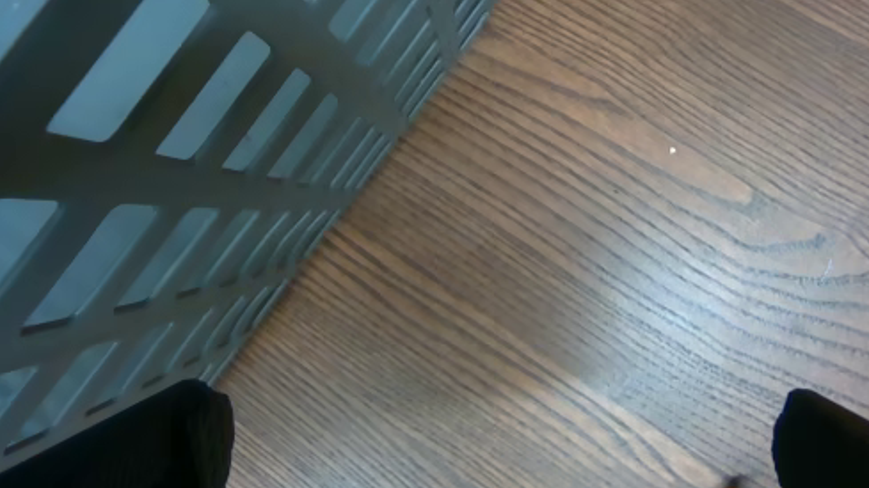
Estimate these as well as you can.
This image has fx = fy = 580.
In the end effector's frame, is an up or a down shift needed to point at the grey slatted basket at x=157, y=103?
up
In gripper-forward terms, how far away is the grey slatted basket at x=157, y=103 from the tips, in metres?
approximately 0.029 m
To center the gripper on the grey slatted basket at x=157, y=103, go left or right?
left
